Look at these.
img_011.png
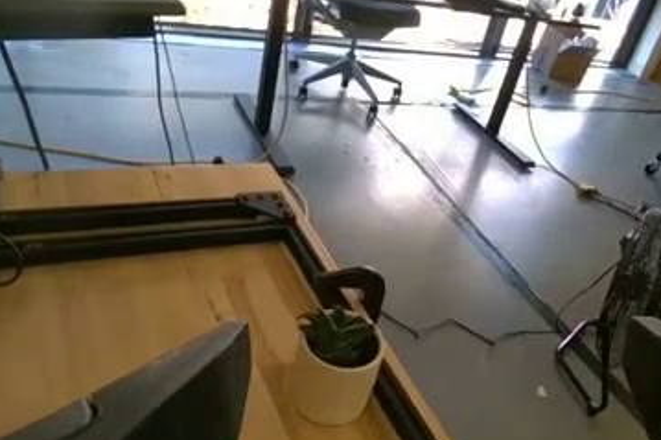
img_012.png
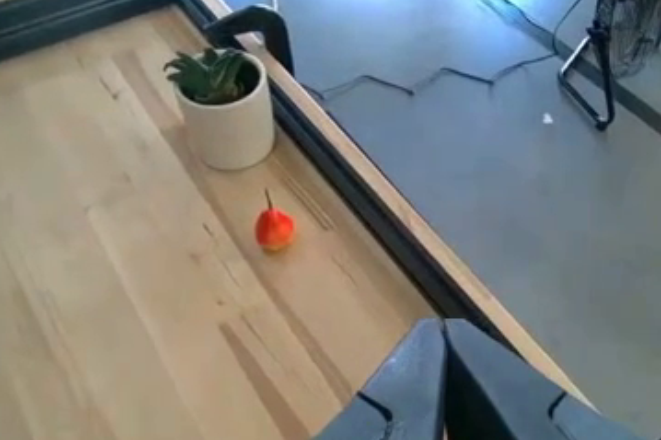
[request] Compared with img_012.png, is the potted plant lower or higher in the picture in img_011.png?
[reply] lower
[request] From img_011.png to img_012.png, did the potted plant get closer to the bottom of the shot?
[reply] no
